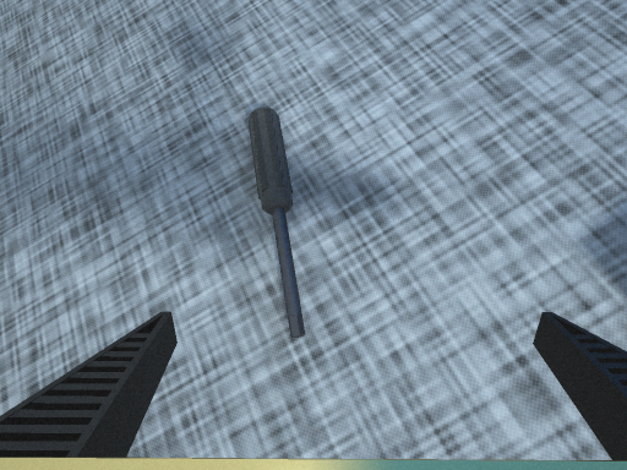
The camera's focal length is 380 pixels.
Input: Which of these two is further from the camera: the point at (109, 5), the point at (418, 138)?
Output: the point at (109, 5)
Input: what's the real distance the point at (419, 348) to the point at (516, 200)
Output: 4in
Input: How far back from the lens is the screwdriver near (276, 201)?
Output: 8in
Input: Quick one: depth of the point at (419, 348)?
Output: 7in
